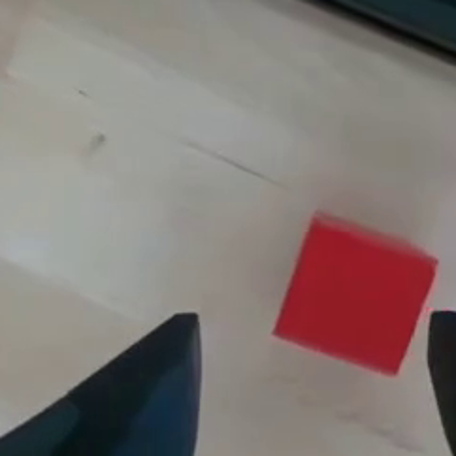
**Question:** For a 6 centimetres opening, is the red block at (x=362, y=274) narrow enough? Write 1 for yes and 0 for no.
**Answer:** 1

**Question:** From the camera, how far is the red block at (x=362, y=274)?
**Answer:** 14.8 centimetres.

